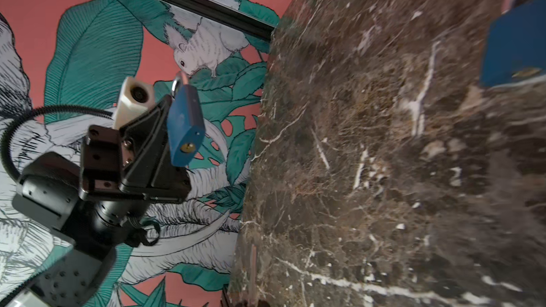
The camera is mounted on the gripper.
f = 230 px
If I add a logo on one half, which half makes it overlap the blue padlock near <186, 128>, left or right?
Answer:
left
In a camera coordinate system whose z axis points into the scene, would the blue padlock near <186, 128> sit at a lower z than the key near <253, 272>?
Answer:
yes
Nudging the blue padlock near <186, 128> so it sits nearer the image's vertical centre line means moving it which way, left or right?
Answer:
right
